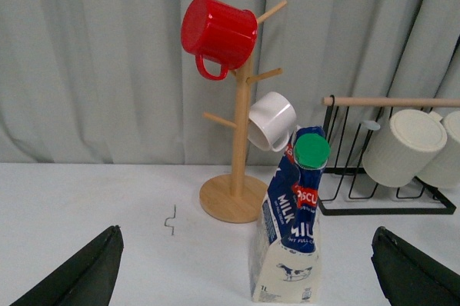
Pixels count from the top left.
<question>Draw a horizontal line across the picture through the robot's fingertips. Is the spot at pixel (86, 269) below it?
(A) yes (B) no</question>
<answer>(A) yes</answer>
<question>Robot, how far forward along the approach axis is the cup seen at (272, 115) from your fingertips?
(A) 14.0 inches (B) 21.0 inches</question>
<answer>(A) 14.0 inches</answer>
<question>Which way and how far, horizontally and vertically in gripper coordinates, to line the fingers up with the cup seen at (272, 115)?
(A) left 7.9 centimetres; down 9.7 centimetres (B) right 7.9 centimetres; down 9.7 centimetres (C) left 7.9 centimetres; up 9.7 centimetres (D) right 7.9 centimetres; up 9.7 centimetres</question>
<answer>(B) right 7.9 centimetres; down 9.7 centimetres</answer>
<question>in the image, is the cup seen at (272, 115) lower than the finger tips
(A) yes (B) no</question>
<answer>(B) no</answer>
